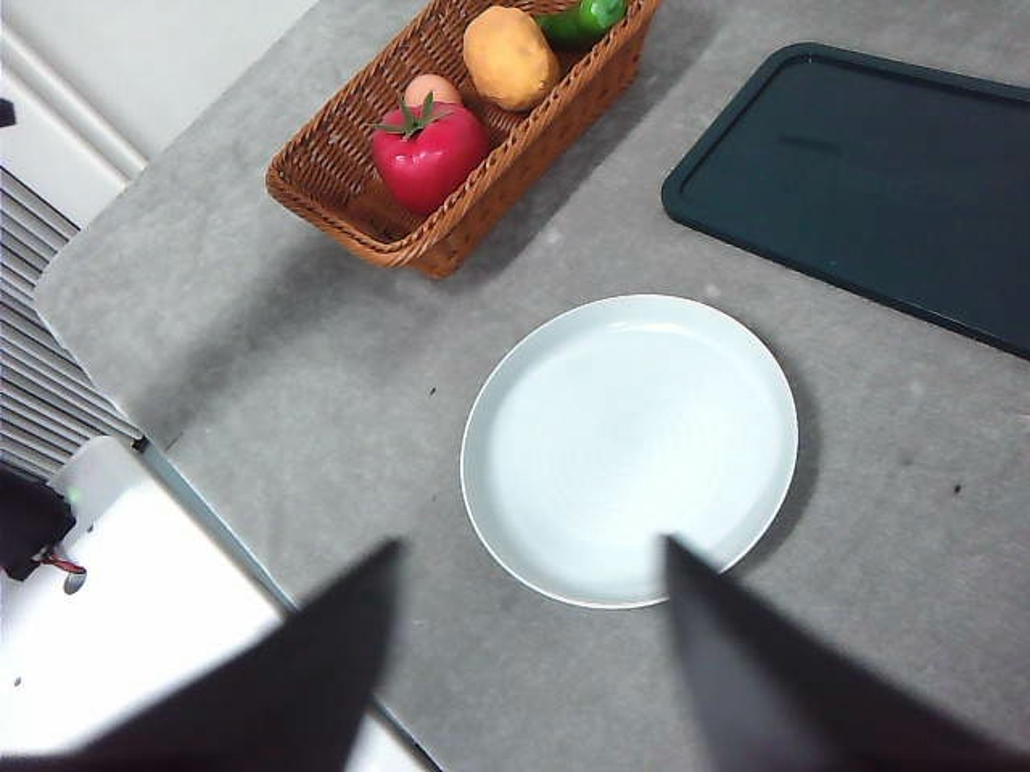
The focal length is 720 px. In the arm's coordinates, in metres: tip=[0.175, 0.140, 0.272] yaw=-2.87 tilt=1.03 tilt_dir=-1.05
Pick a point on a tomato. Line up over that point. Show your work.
Tomato: pixel (427, 145)
Going straight down, the gripper lands at: (743, 762)
Error right in the image ≈ -0.144 m
Error up in the image ≈ 0.382 m
Image right, in the arm's axes = (cos(yaw), sin(yaw)) = (cos(-2.87), sin(-2.87)) = (-0.963, -0.268)
Image up, in the arm's axes = (-sin(yaw), cos(yaw)) = (0.268, -0.963)
Move = error right × image right + error up × image up = -0.144 × (-0.963, -0.268) + 0.382 × (0.268, -0.963) = (0.241, -0.329) m
Target = tip + move = (0.175, 0.140) + (0.241, -0.329) = (0.416, -0.189) m
Length of the move = √(0.241² + (-0.329)²) = 0.408 m
Lined up to begin with (within 0.02 m)? 0.408 ≥ 0.02, so no
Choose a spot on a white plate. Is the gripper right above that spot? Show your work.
White plate: pixel (638, 422)
Going straight down, the gripper lands at: (743, 762)
Error right in the image ≈ -0.028 m
Error up in the image ≈ 0.170 m
Image right, in the arm's axes = (cos(yaw), sin(yaw)) = (cos(-2.87), sin(-2.87)) = (-0.963, -0.268)
Image up, in the arm's axes = (-sin(yaw), cos(yaw)) = (0.268, -0.963)
Move = error right × image right + error up × image up = -0.028 × (-0.963, -0.268) + 0.170 × (0.268, -0.963) = (0.073, -0.156) m
Target = tip + move = (0.175, 0.140) + (0.073, -0.156) = (0.248, -0.016) m
Length of the move = √(0.073² + (-0.156)²) = 0.172 m
Lined up (within 0.02 m)? 0.172 ≥ 0.02, so no
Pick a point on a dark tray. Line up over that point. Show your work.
Dark tray: pixel (866, 172)
Going straight down, the gripper lands at: (743, 762)
Error right in the image ≈ 0.124 m
Error up in the image ≈ 0.308 m
Image right, in the arm's axes = (cos(yaw), sin(yaw)) = (cos(-2.87), sin(-2.87)) = (-0.963, -0.268)
Image up, in the arm's axes = (-sin(yaw), cos(yaw)) = (0.268, -0.963)
Move = error right × image right + error up × image up = 0.124 × (-0.963, -0.268) + 0.308 × (0.268, -0.963) = (-0.037, -0.330) m
Target = tip + move = (0.175, 0.140) + (-0.037, -0.330) = (0.138, -0.190) m
Length of the move = √((-0.037)² + (-0.330)²) = 0.332 m
Lined up to begin with (within 0.02 m)? 0.332 ≥ 0.02, so no
